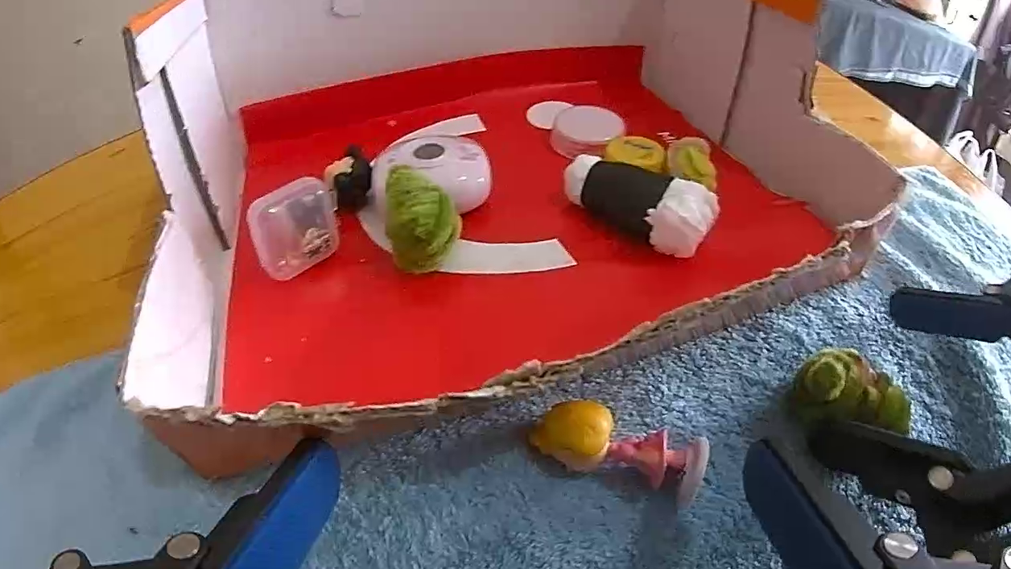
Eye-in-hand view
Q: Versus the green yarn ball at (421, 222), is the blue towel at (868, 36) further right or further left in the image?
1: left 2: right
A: 2
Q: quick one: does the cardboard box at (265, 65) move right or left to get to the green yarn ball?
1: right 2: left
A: 1
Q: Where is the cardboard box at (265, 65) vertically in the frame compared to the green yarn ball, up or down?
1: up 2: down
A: 1
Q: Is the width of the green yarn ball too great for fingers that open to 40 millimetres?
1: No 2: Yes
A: 1
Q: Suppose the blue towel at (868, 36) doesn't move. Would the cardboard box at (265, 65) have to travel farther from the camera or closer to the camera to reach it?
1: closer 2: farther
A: 2
